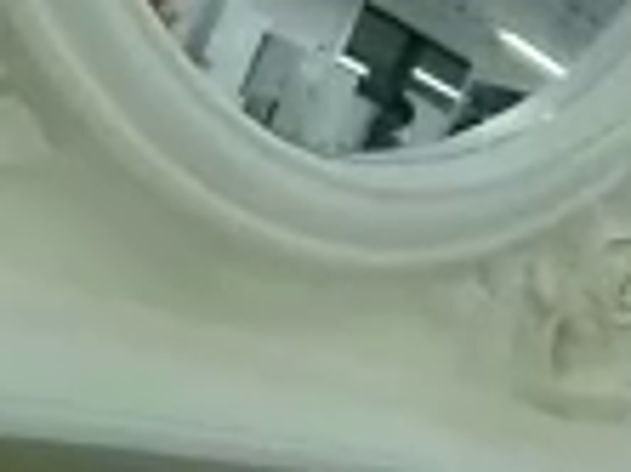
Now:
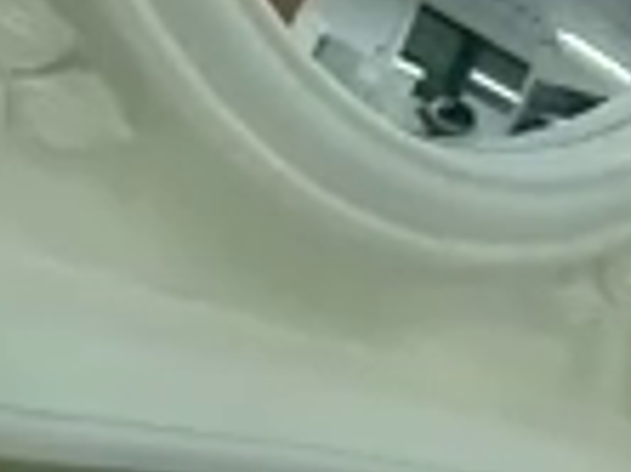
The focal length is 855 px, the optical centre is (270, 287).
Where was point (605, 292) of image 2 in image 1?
[491, 290]
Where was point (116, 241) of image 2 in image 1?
[38, 246]
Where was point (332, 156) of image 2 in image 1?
[230, 170]
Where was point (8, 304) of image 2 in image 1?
out of view
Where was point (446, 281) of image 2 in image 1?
[337, 280]
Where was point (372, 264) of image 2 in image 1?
[269, 265]
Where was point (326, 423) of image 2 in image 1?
[216, 404]
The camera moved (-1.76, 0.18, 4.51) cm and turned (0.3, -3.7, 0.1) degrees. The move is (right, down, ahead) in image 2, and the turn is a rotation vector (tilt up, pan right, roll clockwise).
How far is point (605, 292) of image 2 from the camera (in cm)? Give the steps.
In image 1: (491, 290)
Lens distortion: too large to triangulate
Depth by eye ≈ 43.5 cm
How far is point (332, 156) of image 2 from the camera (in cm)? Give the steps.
In image 1: (230, 170)
Lens distortion: small
With the camera's turn undone = (230, 170) rotated by (-0.3, 3.7, -0.1) degrees = (285, 175)
Parallax in x = 285 − 332 = -47 px
Pixels from centre = 285 − 270 = 15 px
Depth = (focal length × move right − pixels from centre × move ahead) ÷ parallax = (855 × (-1.76) − 15 × 4.51) ÷ (-47) = (-1504.8 − 67.65) ÷ (-47) = -1572.45 ÷ (-47) = 33.5 cm
